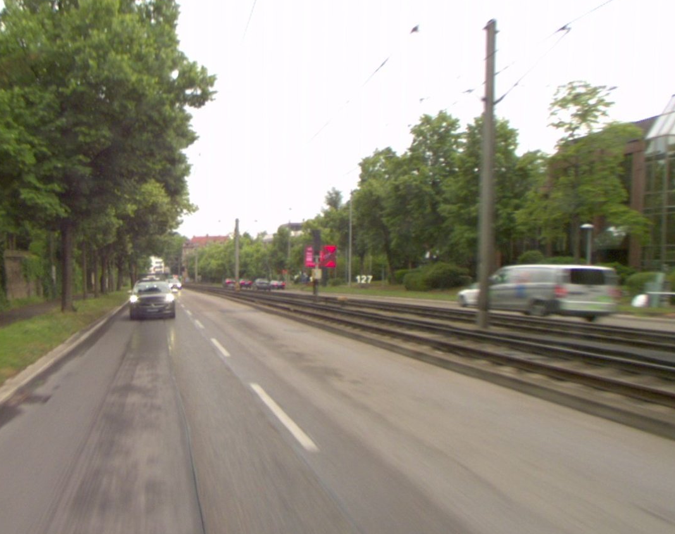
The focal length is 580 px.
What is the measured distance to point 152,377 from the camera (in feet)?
29.2

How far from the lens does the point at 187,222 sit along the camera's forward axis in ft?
114

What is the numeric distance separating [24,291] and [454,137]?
4000cm

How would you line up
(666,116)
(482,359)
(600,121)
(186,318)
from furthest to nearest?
(666,116) > (600,121) > (186,318) > (482,359)

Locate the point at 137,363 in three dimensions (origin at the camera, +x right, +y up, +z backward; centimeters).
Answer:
(-377, -183, -1028)

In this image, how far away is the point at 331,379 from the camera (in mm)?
9692

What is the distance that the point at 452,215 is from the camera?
2122 inches

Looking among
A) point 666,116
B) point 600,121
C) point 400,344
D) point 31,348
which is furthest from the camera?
point 666,116

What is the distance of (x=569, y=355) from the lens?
501 inches

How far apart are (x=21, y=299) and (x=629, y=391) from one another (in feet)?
76.7

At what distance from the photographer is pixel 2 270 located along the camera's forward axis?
20690 mm

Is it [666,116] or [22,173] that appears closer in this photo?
[22,173]

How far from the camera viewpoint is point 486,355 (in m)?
13.1

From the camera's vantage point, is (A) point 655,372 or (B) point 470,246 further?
(B) point 470,246

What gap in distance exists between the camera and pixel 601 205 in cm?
3942

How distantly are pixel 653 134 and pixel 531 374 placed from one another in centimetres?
3663

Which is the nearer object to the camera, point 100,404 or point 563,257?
point 100,404

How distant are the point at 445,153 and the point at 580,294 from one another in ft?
128

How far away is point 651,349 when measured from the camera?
14630 millimetres

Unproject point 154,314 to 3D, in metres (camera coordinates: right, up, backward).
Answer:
(-6.52, -1.68, -19.55)

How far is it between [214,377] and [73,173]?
9338 mm

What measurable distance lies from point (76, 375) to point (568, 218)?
3892 cm

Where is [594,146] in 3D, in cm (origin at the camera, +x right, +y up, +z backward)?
(1392, 700, -4040)
